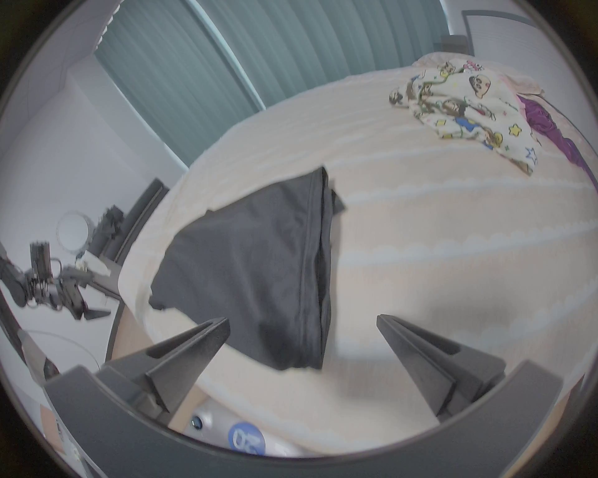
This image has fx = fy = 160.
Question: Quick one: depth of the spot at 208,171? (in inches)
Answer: about 22 in

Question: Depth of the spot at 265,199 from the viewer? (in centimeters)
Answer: about 19 cm

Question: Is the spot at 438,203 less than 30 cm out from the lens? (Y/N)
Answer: Y

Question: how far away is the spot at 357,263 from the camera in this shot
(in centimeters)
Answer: about 14 cm

